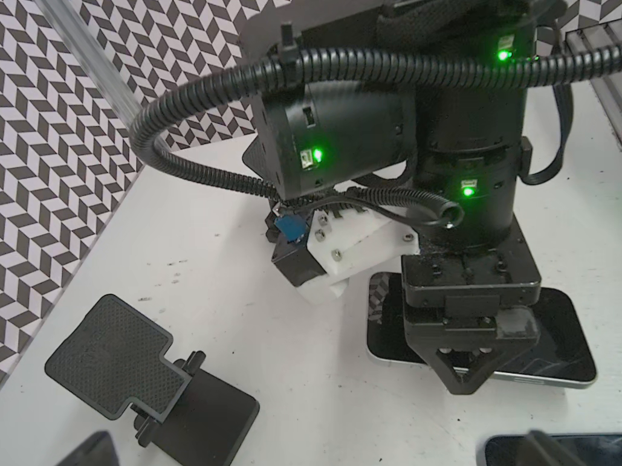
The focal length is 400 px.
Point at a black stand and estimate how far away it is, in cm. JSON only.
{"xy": [195, 415], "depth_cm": 35.7}
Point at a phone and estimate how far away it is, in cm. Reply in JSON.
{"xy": [558, 362], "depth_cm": 28.5}
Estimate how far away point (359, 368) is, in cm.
34.2
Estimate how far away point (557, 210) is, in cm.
37.5
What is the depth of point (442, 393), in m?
0.307
